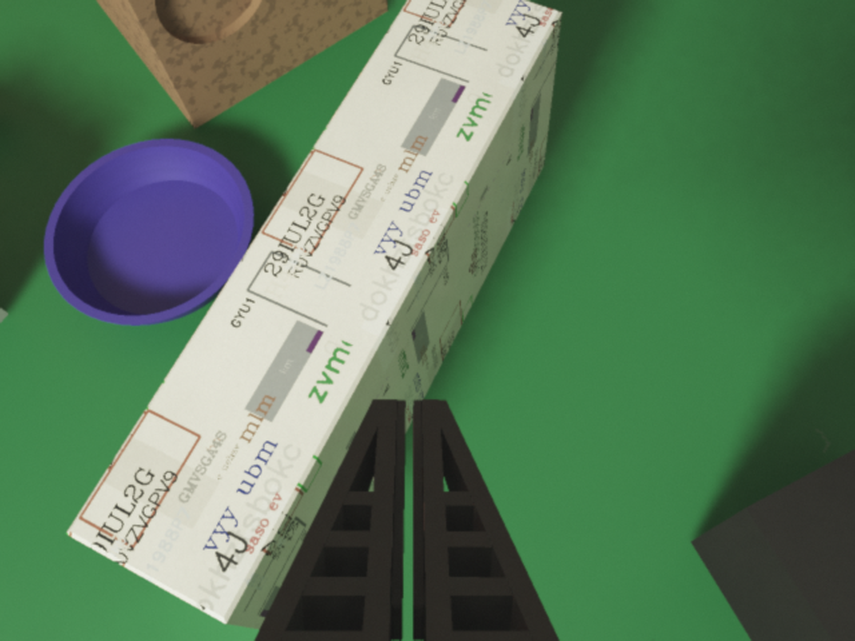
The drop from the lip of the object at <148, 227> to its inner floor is 1.1 cm.
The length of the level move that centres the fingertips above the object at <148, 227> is 12.6 cm.
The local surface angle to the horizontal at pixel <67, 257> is 65°.
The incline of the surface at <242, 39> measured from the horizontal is 90°.
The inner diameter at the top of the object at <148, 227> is 5.9 cm.
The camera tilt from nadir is 23°.
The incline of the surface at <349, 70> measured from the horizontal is 0°.
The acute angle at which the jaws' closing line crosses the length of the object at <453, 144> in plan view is 64°.
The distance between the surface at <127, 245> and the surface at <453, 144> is 12.4 cm.
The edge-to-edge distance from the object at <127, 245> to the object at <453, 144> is 2.7 cm.
